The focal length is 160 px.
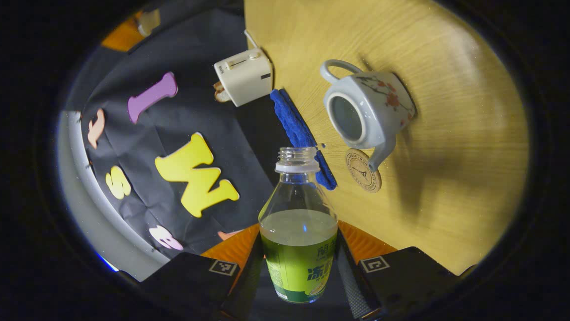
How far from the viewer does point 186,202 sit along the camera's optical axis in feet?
1.99

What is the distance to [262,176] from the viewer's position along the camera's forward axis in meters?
0.62

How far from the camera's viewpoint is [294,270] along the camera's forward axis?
8.8cm

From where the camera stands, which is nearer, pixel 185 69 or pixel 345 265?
pixel 345 265

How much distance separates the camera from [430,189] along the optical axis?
0.10 m

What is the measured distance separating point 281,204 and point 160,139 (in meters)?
0.72

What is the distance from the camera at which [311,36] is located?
14.7 centimetres

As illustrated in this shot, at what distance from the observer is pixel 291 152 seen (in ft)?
0.34

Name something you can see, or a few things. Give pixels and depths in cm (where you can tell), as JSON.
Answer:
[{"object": "blue cloth", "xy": [300, 134], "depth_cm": 40.9}, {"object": "coaster", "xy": [363, 170]}, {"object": "wooden table", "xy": [450, 124]}, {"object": "open teapot", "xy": [368, 111], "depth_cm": 6.9}]

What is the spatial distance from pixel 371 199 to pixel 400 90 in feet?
0.75

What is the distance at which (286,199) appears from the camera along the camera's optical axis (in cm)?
10.1

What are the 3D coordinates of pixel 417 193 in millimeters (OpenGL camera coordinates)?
(142, -43, -125)

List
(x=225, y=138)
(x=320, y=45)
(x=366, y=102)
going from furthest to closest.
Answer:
(x=225, y=138) → (x=320, y=45) → (x=366, y=102)

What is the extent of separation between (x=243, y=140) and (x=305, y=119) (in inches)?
11.95

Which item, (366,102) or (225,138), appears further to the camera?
(225,138)

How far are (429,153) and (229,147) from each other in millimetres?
599

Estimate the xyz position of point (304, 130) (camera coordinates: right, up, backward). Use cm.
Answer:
(4.7, 8.4, -37.9)

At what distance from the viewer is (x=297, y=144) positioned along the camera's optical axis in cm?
48.0
